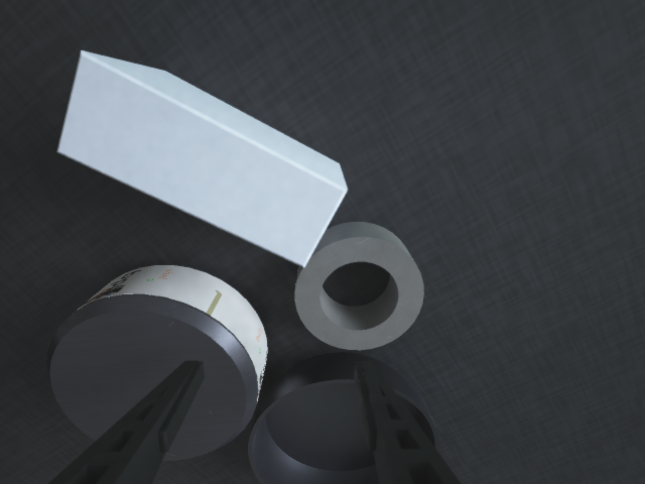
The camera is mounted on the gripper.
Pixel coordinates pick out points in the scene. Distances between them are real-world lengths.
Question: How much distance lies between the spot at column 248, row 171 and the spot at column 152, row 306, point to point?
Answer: 0.07 m

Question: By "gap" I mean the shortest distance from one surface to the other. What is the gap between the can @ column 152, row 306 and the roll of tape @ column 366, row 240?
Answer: 0.02 m

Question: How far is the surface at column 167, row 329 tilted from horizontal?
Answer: 0 degrees

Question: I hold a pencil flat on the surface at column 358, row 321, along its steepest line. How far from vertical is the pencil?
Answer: 0 degrees

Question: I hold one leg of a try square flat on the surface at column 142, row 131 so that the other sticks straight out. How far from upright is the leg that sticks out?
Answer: 0 degrees

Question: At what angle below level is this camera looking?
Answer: 69 degrees

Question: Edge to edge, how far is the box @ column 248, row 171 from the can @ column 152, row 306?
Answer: 0.04 m

